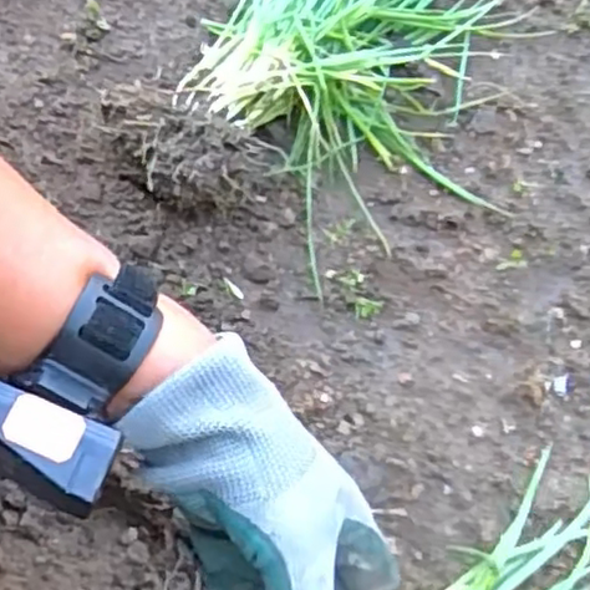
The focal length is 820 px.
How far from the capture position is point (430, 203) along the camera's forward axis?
668 mm

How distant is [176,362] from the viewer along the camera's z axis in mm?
342

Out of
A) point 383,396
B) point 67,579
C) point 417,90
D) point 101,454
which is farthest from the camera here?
point 417,90

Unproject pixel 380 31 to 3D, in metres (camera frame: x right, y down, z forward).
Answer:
(0.073, -0.224, 0.684)

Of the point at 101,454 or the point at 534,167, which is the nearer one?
the point at 101,454

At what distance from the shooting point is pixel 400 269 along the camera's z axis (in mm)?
647

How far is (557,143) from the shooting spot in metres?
0.71

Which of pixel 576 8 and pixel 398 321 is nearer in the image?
pixel 398 321

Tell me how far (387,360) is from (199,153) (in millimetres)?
210

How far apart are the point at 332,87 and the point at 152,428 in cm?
39.2

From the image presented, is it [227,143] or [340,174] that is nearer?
[227,143]

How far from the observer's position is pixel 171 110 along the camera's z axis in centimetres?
60.9

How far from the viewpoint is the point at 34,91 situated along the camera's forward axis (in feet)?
2.22

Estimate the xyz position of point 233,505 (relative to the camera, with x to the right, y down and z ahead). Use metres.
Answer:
(-0.026, 0.086, 0.343)

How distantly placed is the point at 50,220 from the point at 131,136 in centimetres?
28.7

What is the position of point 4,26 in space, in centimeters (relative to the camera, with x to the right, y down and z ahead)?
(-26.0, -24.0, 70.0)

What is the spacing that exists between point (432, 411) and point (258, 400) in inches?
11.28

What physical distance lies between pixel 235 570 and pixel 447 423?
25.9 centimetres

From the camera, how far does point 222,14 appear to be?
0.72 meters

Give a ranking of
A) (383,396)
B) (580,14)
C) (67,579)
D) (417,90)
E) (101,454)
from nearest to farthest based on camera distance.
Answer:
(101,454), (67,579), (383,396), (417,90), (580,14)

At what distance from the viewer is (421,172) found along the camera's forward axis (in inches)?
26.52

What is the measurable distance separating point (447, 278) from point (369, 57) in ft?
0.61

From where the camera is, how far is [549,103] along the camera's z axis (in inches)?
28.36
